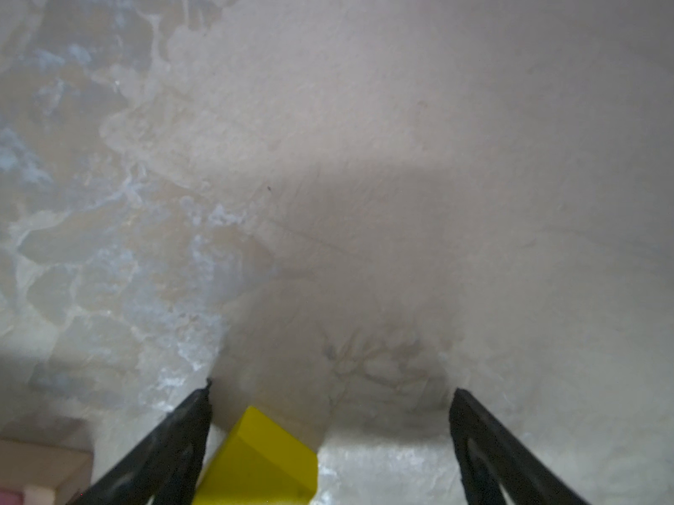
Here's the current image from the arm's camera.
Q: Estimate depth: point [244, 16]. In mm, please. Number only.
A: 91
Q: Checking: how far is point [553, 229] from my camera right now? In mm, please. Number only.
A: 100
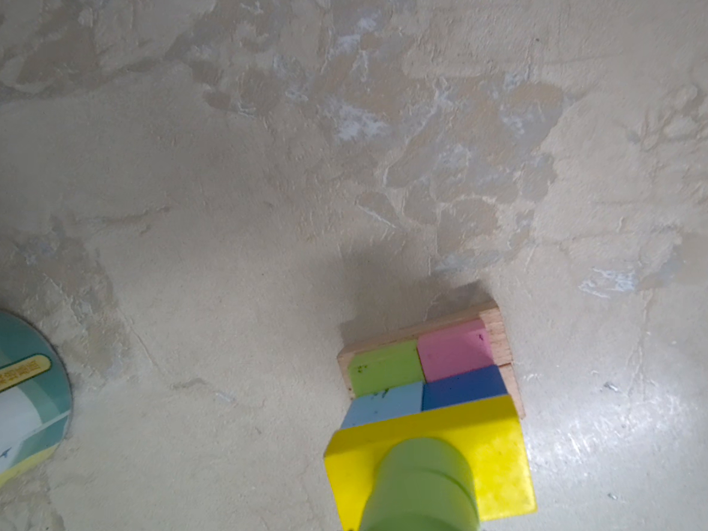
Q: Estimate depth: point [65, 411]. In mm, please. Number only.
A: 227
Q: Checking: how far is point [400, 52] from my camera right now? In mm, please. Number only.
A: 177
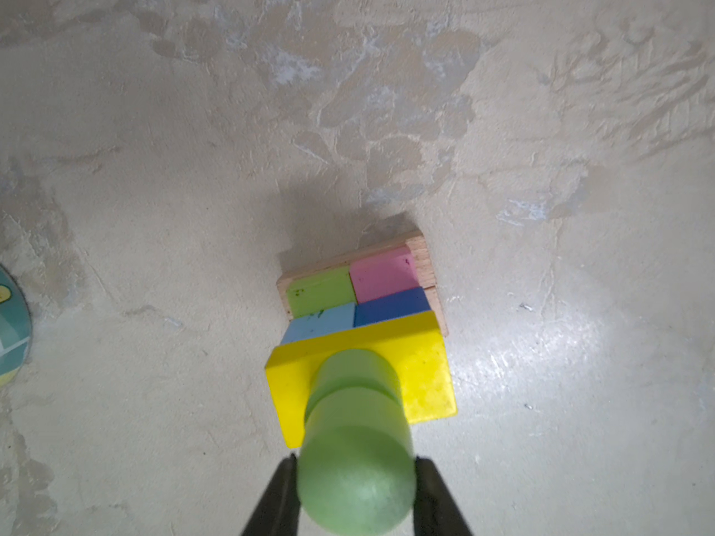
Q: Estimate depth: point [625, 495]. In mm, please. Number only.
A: 223
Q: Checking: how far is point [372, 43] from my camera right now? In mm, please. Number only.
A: 169
